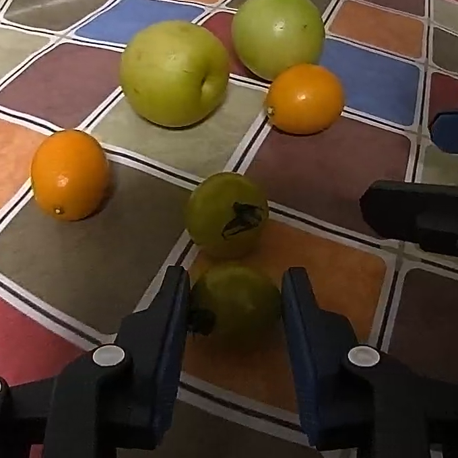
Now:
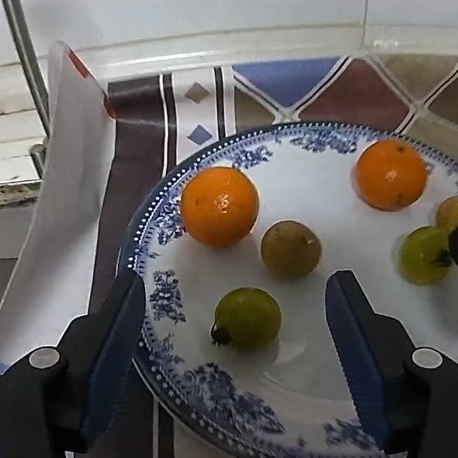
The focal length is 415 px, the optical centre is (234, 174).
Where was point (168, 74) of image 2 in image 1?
out of view
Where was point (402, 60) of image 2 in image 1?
out of view
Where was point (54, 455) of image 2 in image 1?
on the gripper
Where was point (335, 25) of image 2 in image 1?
out of view
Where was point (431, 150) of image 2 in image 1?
out of view
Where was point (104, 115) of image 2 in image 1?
out of view
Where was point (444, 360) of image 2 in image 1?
on the gripper
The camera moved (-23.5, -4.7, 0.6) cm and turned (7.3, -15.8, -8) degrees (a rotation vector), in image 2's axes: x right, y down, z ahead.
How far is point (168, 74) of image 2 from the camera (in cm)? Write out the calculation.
Match in image 1: out of view, so can't triangulate
Depth by eye ≈ 28.1 cm
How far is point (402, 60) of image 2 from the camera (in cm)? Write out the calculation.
Match in image 1: out of view, so can't triangulate
Depth by eye ≈ 29.1 cm
